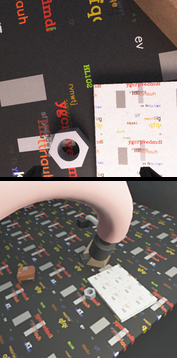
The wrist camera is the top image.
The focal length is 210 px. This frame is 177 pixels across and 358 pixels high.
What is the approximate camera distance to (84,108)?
24.4cm

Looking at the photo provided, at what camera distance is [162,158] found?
0.730ft

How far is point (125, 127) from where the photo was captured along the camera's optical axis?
0.740 feet

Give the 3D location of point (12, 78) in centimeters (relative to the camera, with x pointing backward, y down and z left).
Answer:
(-25.2, -1.3, 9.3)

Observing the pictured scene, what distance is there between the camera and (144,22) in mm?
236

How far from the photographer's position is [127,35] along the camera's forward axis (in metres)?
0.24

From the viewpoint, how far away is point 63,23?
24.5 centimetres

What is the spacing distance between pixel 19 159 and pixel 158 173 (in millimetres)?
158

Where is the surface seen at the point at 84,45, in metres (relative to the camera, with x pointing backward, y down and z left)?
(-0.243, -0.049, 0.005)

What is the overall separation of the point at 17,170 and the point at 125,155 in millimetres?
132

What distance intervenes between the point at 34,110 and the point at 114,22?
13.8 cm

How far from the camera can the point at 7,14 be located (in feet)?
0.82

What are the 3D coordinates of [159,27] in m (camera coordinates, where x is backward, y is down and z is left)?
(-0.233, -0.065, -0.076)

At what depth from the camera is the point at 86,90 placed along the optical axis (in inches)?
9.58

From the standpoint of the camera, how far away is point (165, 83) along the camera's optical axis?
0.726 feet
